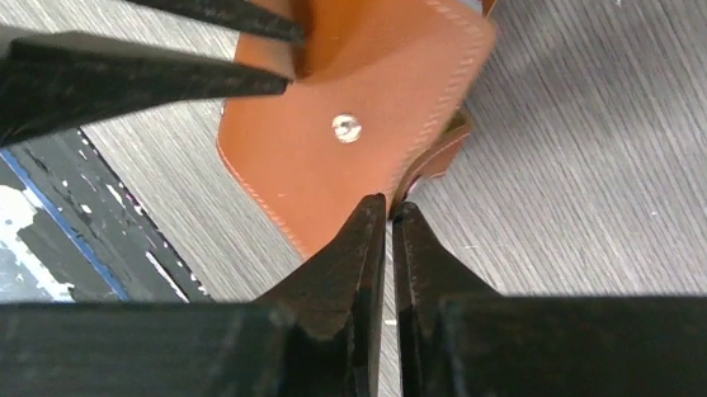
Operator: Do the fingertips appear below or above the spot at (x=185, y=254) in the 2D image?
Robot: above
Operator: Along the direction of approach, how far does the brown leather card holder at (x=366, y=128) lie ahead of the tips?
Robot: 2.2 centimetres
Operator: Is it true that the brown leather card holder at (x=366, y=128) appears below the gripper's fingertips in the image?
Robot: no
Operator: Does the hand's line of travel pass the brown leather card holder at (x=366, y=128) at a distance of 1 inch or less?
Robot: yes
